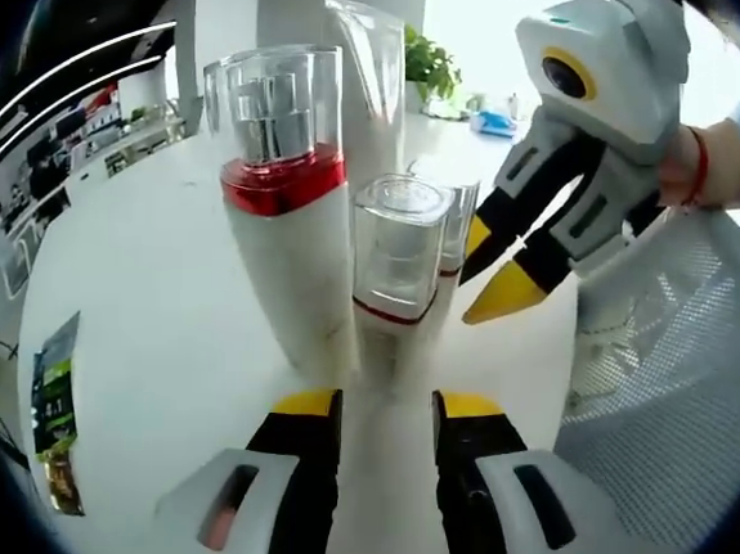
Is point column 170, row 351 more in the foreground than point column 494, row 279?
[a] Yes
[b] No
[b] No
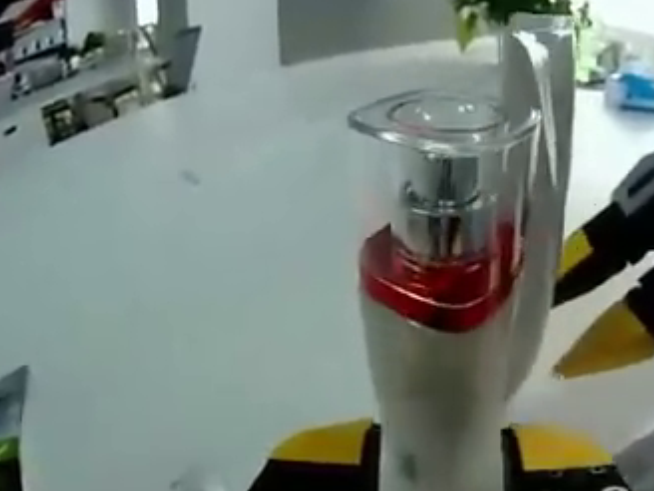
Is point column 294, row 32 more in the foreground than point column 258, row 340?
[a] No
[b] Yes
[a] No
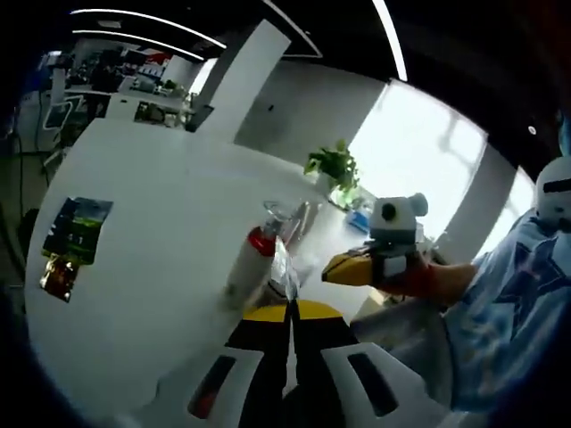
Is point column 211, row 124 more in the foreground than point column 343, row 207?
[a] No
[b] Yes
[a] No
